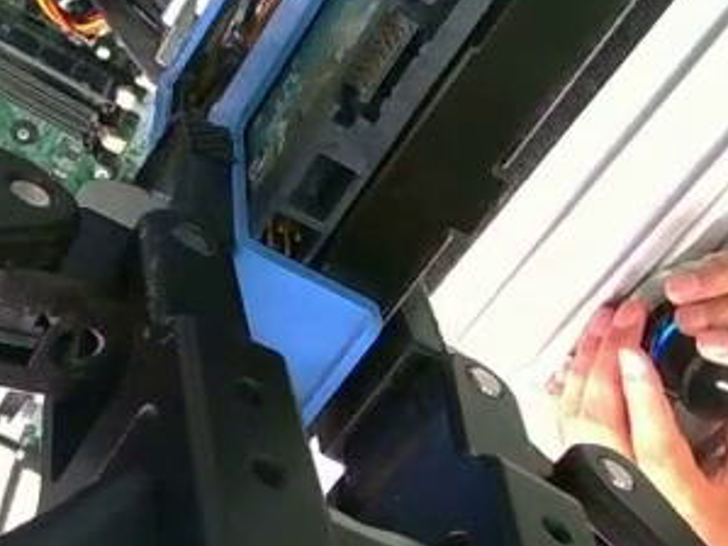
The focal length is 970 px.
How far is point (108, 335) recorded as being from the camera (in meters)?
0.107

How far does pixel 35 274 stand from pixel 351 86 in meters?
0.045

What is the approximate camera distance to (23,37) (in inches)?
14.92

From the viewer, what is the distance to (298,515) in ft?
0.252

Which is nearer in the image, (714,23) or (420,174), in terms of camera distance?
(420,174)

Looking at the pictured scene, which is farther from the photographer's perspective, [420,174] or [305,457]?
[420,174]

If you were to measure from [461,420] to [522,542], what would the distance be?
0.088 ft

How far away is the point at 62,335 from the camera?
106 mm

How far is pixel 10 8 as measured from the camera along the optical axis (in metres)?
0.375

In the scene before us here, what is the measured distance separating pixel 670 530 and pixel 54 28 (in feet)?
1.114

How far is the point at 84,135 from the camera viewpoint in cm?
40.3

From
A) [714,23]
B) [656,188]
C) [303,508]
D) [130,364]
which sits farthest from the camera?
[656,188]

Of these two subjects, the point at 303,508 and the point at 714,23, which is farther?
the point at 714,23

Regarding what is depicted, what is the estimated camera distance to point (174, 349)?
0.293ft

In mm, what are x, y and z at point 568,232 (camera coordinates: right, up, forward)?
(96, 19, 482)

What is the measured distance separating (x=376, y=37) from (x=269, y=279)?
0.032 metres

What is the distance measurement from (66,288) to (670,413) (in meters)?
0.405

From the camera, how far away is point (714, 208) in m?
0.483

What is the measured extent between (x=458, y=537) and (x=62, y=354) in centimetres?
4.7

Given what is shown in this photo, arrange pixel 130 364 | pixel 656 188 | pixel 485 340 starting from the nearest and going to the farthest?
1. pixel 130 364
2. pixel 656 188
3. pixel 485 340

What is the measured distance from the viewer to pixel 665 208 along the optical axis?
0.480 m

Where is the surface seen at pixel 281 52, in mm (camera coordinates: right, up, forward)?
(-12, 33, 144)

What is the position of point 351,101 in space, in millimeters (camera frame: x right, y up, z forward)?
(-2, 21, 121)
